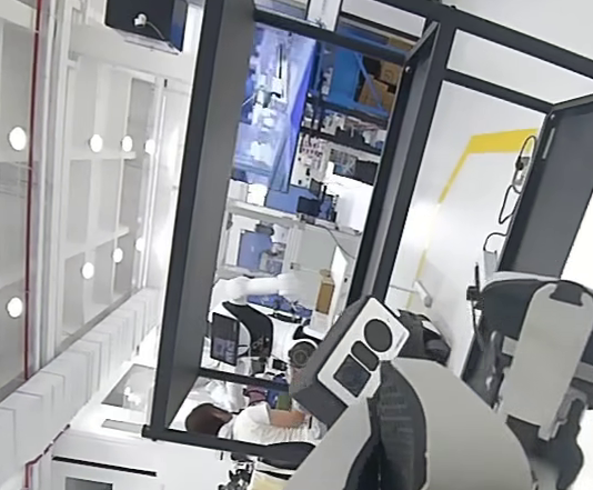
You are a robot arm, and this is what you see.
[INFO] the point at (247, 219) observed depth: 3.5 m
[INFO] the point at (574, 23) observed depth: 2.1 m
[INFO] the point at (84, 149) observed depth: 5.1 m
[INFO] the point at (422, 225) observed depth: 3.4 m
